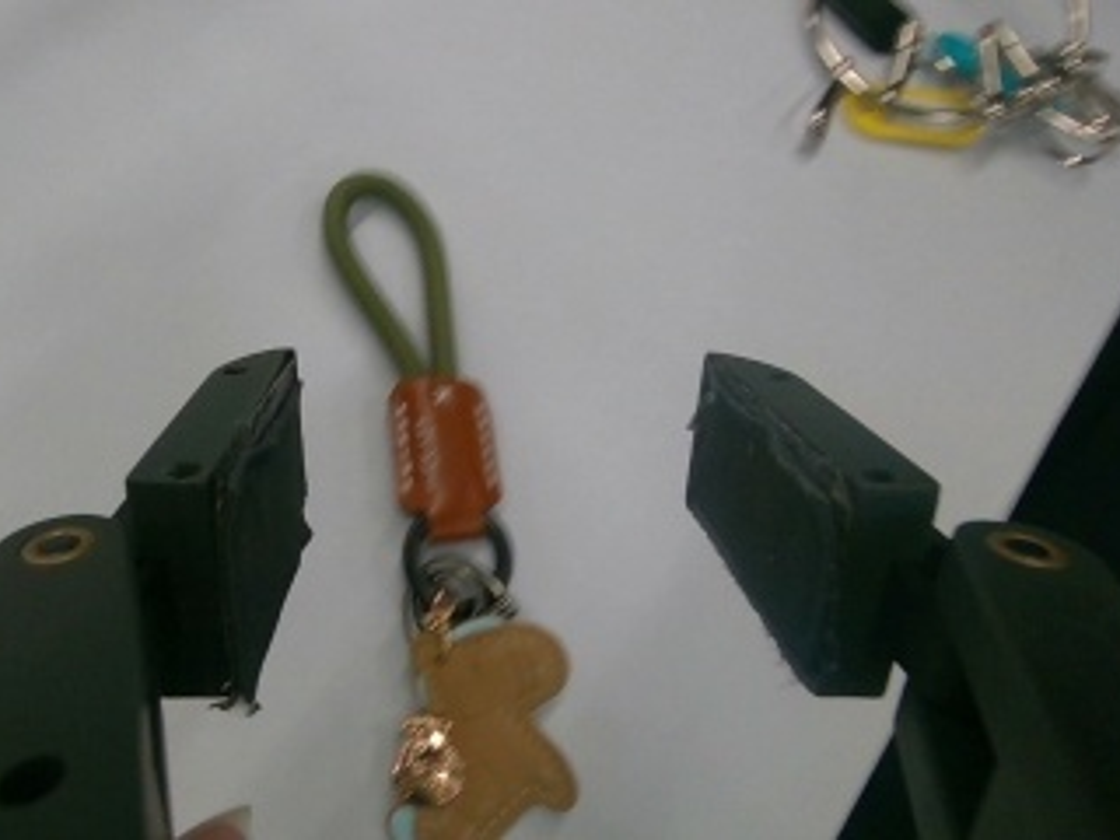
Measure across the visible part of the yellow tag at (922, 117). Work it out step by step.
Physical span ≈ 4.2 cm
Opposite edges: (845, 117), (971, 117)
Apparent span = 971 − 845 = 126 px
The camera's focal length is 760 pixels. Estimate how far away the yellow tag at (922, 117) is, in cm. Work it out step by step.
Distance from the camera = focal length × physical span / apparent span = 760 × 4.2 / 126 = 25.3 cm
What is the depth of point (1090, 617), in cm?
6.3
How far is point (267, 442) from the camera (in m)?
0.092
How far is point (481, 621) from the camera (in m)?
0.172
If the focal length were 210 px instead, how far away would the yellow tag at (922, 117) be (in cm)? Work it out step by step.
Distance from the camera = focal length × physical span / apparent span = 210 × 4.2 / 126 = 7.0 cm
